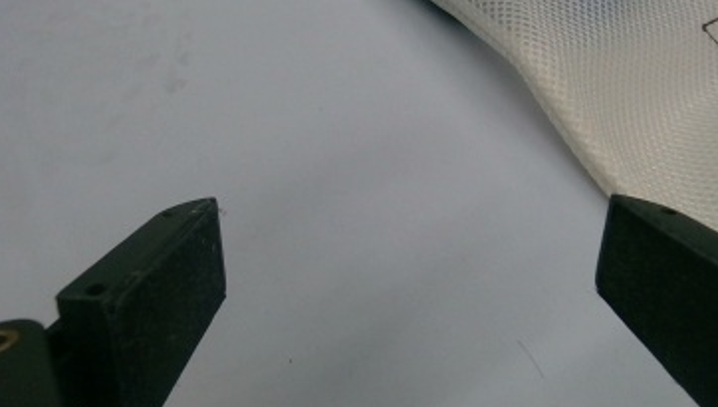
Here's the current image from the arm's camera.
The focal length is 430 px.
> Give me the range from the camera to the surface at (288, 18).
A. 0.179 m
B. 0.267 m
B
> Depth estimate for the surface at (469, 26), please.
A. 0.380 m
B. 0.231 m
B
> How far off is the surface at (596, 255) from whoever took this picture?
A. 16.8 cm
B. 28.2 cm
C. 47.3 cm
A
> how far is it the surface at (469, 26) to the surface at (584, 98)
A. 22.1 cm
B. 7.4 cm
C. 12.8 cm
B
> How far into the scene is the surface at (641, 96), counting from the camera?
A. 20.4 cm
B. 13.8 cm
A
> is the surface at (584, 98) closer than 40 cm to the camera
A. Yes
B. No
A
